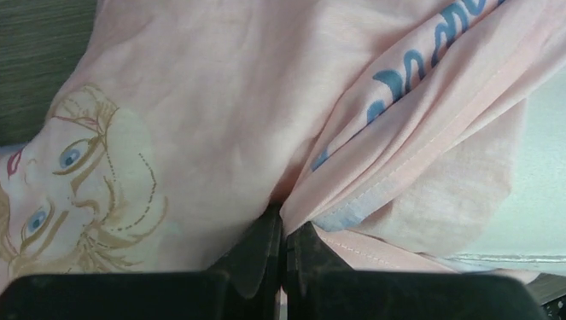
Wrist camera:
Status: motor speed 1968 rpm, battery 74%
### Is the spot at column 207, row 89 nearer the camera than pixel column 19, row 61, or is it the reverse?
The spot at column 207, row 89

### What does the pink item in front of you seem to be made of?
Soft fabric

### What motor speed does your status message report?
The motor speed is reported as 1968 rpm.

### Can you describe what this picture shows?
A dark gripper is pinching a bunched-up pale pink cloth printed with a cartoon face and some blue lettering.

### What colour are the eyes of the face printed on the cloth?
Blue

